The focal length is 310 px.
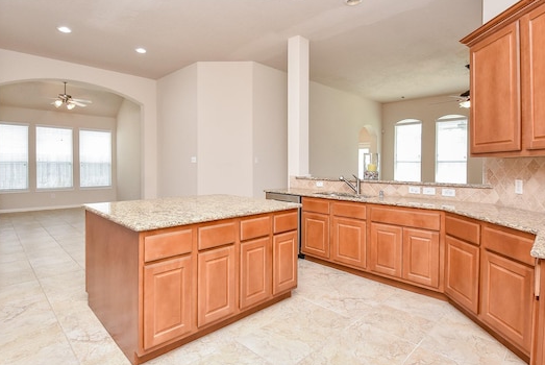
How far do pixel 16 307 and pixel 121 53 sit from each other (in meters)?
4.12

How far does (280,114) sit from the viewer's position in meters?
6.10

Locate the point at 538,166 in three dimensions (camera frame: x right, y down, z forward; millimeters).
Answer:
(2052, -133, 2533)

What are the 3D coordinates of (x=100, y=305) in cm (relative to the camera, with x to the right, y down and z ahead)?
(-132, 93, 237)

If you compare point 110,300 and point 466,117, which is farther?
point 466,117

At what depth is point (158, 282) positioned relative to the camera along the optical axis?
74.2 inches

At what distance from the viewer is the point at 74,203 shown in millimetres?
8380

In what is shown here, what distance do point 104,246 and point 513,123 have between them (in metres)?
3.05

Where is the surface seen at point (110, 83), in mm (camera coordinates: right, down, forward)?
(-3280, -2001, 6034)

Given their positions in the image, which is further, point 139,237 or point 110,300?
point 110,300

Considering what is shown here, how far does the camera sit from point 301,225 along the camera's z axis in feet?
12.8

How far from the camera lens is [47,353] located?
1991 mm

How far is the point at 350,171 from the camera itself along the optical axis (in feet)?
28.2

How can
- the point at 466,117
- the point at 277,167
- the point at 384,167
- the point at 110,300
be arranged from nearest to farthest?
the point at 110,300 → the point at 277,167 → the point at 466,117 → the point at 384,167

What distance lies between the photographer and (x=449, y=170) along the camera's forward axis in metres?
8.70

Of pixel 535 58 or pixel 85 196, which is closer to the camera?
pixel 535 58

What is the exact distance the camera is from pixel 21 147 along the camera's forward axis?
24.7ft

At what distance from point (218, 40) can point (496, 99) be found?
11.9ft

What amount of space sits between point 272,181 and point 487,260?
158 inches

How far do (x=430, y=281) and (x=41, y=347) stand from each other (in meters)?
3.09

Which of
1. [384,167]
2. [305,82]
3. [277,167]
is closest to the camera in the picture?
[305,82]

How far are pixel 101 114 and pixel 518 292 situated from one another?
9709 mm

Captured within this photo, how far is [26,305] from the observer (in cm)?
262
